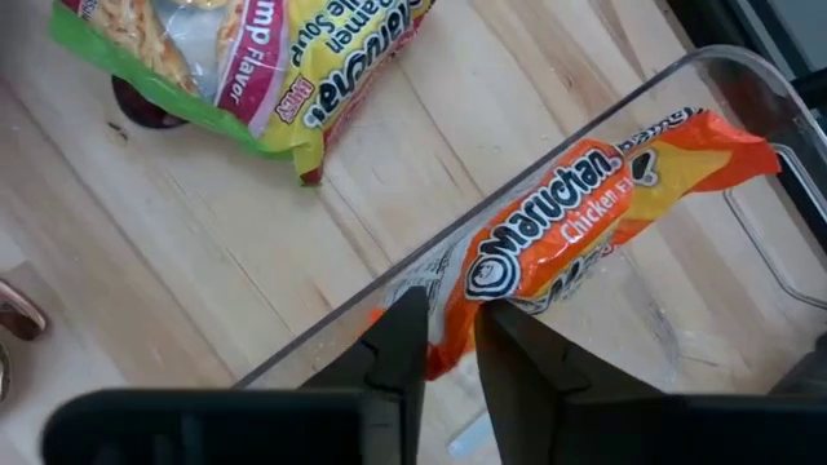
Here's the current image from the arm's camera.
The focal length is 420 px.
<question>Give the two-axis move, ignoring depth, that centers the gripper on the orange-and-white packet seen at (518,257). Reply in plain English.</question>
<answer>1.5 cm to the right and 1.4 cm up in the gripper's frame.</answer>
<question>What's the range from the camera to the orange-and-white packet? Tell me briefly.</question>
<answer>The camera is 10.4 cm from the orange-and-white packet.</answer>
